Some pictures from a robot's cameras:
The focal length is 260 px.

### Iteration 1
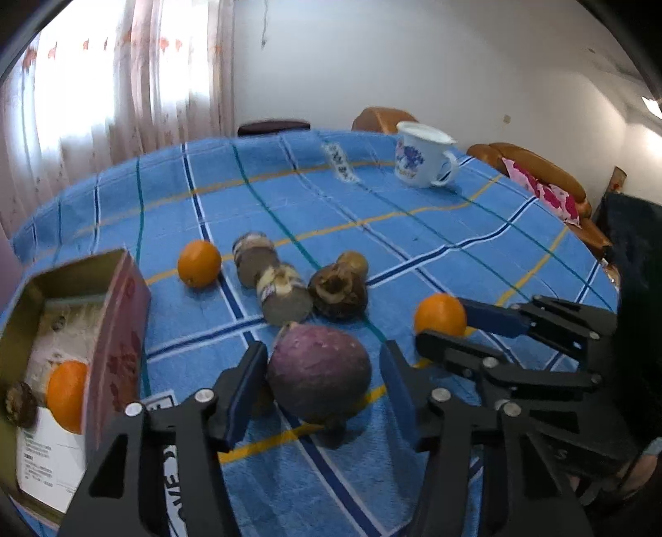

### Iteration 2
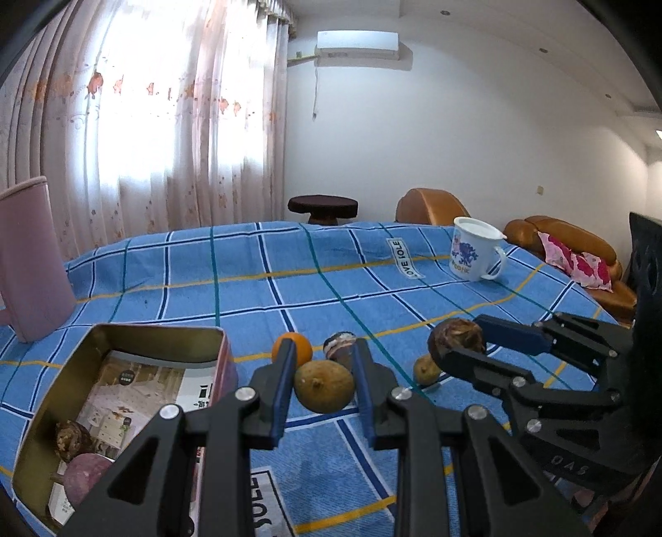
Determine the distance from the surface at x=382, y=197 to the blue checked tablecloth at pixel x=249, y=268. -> Roughly 2282 millimetres
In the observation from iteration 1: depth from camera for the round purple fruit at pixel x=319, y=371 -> Roughly 97 millimetres
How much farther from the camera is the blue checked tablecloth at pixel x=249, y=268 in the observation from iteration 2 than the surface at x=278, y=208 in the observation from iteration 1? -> 78 millimetres
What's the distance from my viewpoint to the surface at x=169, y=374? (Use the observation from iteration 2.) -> Roughly 186 millimetres
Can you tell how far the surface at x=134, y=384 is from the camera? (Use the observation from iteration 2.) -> Roughly 166 millimetres
